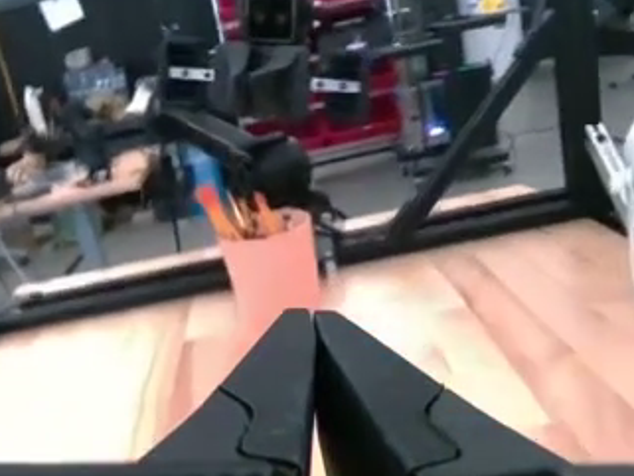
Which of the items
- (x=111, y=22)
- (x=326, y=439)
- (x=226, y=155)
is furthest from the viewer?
(x=111, y=22)

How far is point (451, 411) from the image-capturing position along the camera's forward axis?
71mm

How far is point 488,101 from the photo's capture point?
2.405ft

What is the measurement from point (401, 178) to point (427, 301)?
12.449 feet

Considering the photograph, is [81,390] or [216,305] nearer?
[81,390]

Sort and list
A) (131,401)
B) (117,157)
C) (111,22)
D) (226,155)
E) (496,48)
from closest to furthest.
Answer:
1. (131,401)
2. (226,155)
3. (117,157)
4. (496,48)
5. (111,22)

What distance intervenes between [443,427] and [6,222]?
7.173 ft

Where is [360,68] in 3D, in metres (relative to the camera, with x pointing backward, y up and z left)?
(-0.559, 0.147, -0.036)

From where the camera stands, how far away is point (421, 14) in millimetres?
4329

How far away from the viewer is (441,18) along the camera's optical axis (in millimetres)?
4201

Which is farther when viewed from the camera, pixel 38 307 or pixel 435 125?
pixel 435 125

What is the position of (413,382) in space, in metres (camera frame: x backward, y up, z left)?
(-0.079, -0.017, -0.011)

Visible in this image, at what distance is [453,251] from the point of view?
2.437 feet

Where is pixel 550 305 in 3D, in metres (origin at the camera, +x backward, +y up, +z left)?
(-0.584, -0.059, -0.203)

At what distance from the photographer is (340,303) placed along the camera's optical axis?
66.6 cm

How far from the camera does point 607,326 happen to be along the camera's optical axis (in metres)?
0.531

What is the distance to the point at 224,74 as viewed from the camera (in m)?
0.513

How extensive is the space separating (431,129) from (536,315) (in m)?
4.005

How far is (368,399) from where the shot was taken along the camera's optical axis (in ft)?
0.242

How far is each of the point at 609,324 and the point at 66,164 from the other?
2.141 meters

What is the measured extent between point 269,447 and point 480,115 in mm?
713

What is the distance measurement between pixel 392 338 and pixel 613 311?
183mm

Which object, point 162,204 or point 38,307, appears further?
point 162,204
